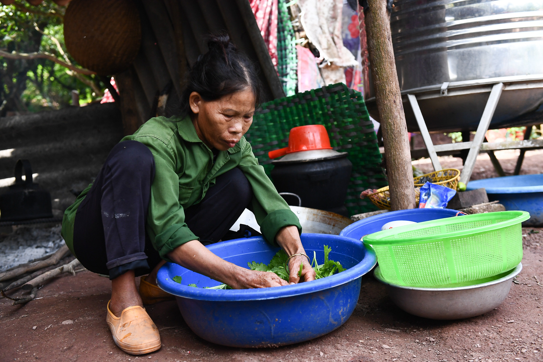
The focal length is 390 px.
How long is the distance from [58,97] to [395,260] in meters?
16.1

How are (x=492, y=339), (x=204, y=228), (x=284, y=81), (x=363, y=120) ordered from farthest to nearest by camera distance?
(x=284, y=81) > (x=363, y=120) > (x=204, y=228) > (x=492, y=339)

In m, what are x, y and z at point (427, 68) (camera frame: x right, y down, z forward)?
(1.11, -0.80, 2.81)

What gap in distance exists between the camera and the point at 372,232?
2.08m

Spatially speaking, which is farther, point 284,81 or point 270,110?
point 284,81

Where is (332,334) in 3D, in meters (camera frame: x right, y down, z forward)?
(0.22, 0.55, 1.40)

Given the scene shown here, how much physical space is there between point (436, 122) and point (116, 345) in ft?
8.98

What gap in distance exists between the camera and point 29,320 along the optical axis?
1.73 metres

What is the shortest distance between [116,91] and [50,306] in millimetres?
2668

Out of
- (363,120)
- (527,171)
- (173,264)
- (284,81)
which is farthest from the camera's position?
(527,171)

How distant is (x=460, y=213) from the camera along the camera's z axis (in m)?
1.86

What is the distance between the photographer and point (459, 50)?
8.80ft

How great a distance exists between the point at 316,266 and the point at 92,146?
10.0 ft

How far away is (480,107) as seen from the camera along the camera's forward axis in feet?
9.23

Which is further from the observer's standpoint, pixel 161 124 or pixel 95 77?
pixel 95 77

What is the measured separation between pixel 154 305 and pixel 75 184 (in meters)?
2.46

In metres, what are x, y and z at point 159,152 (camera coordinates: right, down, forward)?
(-0.41, -0.10, 1.45)

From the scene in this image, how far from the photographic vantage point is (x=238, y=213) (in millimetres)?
1865

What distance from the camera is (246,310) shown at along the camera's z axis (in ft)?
3.97

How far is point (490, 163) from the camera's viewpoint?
680cm

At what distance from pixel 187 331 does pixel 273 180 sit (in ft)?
4.73

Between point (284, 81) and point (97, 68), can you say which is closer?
point (97, 68)

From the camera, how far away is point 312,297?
123 cm
